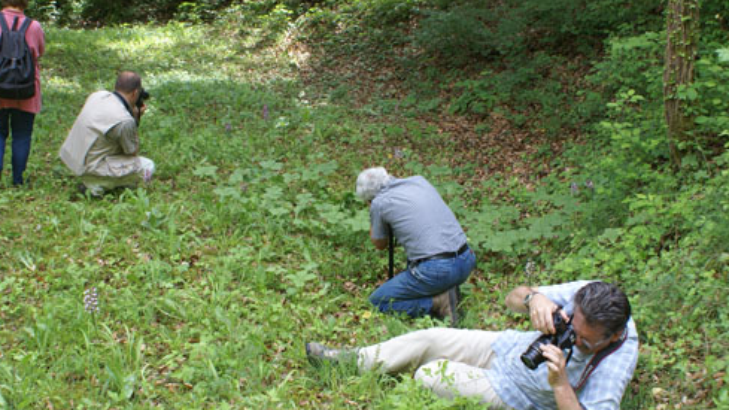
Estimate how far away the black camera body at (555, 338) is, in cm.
320.9
